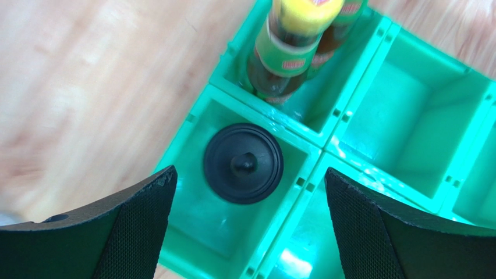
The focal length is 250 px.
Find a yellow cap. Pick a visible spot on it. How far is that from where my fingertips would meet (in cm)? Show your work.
Where the fingertips would meet: pixel (250, 172), depth ~ 14.9 cm
Yellow cap: pixel (305, 15), depth ~ 11.5 cm
Ahead = object depth - fingertip depth = 11.5 - 14.9 = -3.4 cm
Right of the fingertips ~ 2.6 cm
Down from the fingertips ~ -7.6 cm
Straight-line distance = sqrt(ahead**2 + right**2 + down**2) = sqrt((-3.4)**2 + 2.6**2 + (-7.6)**2) = 8.7 cm
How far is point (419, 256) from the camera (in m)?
0.065
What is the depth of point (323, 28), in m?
0.123
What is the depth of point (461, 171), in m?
0.232
